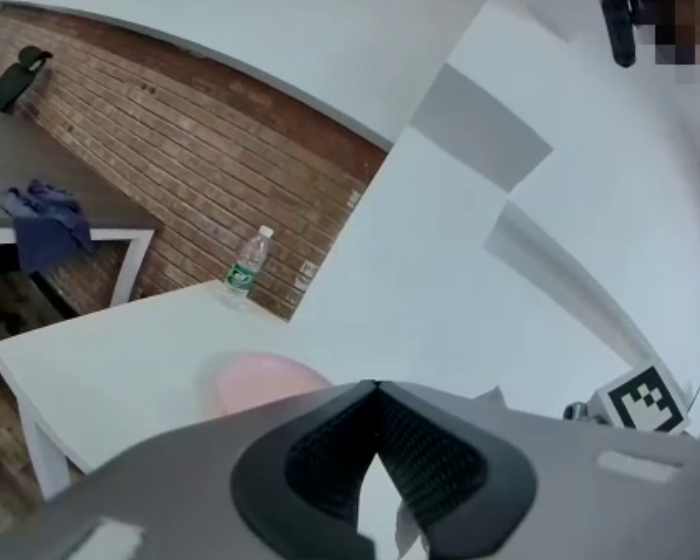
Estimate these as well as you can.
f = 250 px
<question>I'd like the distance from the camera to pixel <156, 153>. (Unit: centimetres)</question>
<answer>Approximately 84.5 cm.</answer>
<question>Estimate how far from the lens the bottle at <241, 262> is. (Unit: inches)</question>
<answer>I'd estimate 23.8 in.</answer>
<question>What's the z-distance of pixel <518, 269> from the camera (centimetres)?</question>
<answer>94.1 cm.</answer>
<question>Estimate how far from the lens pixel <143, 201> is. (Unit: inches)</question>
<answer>Close to 34.3 in.</answer>
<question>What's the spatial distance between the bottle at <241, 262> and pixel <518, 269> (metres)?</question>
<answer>Approximately 1.051 m.</answer>
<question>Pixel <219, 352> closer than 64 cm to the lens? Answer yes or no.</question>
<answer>Yes.</answer>
